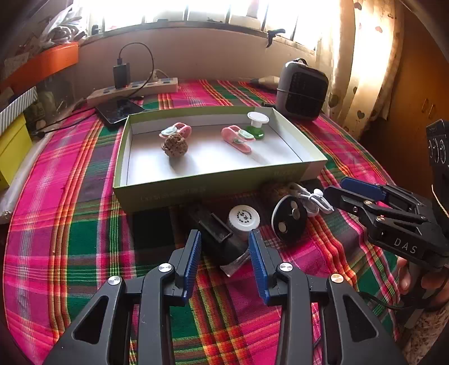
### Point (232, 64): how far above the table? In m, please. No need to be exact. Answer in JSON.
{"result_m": 0.06}

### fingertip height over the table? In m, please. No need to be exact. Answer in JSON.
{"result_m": 0.02}

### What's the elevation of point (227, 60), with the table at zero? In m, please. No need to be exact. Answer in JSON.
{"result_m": 0.07}

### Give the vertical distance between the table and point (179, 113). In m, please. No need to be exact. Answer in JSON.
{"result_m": 0.03}

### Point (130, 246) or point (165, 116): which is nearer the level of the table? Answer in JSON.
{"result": "point (130, 246)"}

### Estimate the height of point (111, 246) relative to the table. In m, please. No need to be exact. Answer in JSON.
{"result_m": 0.00}

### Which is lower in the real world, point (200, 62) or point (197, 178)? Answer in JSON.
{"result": "point (197, 178)"}

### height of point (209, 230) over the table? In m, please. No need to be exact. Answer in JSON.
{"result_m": 0.02}

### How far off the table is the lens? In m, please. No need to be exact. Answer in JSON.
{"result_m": 0.14}

